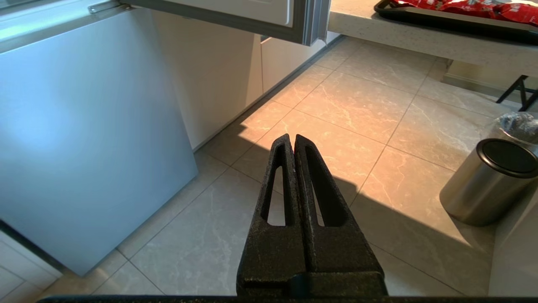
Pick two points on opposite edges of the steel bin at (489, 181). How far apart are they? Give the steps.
True size ≈ 25.2 cm
Endpoints: (468, 156), (510, 205)
Apparent size = √((510 - 468)² + (205 - 156)²) = 65 px
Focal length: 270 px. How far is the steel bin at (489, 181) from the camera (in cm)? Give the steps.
Distance = focal length × true size / apparent size = 270 × 25.2 / 65 = 104.7 cm
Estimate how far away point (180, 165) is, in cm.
122.7
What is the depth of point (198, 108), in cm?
129.8
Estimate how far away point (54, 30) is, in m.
0.668
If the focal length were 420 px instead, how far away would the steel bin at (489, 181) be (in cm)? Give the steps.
Distance = focal length × true size / apparent size = 420 × 25.2 / 65 = 162.8 cm
